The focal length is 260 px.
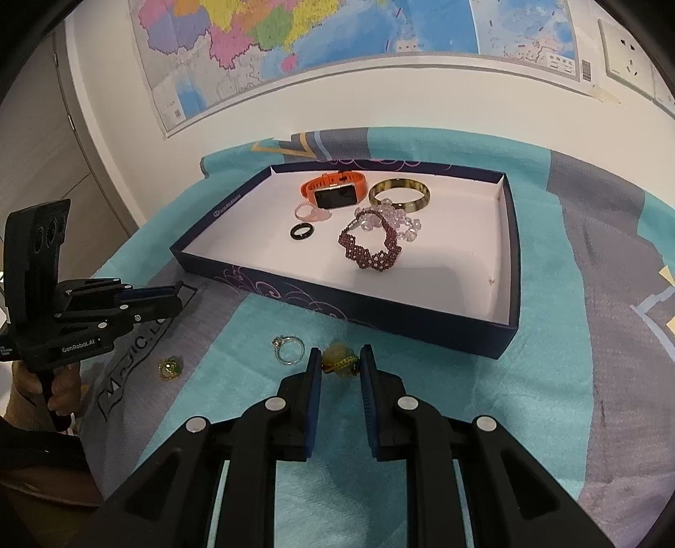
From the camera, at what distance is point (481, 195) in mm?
223

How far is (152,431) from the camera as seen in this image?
0.423ft

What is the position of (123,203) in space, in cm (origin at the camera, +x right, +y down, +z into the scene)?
(-114.2, -47.0, 95.9)

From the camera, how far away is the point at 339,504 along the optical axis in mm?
91

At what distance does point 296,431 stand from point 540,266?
0.198 m

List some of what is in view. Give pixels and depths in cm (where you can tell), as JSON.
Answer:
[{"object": "box", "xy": [392, 314], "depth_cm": 13.4}, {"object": "silver ring", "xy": [289, 349]}, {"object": "yellow-green bead", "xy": [338, 355], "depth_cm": 12.2}]

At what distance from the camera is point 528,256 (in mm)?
163

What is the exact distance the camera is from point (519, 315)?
10.2 centimetres

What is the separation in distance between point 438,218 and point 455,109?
7.22 inches

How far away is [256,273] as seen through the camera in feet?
0.551

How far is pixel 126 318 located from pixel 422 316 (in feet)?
0.633

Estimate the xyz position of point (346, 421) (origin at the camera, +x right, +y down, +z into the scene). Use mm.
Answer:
(4, 66, 121)

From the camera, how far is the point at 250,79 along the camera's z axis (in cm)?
32.5

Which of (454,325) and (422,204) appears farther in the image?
(422,204)

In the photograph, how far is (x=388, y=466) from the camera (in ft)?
0.330

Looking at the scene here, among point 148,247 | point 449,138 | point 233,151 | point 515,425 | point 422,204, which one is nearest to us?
point 515,425

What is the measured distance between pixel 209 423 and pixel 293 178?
0.316 metres

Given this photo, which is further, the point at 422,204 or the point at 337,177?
the point at 337,177
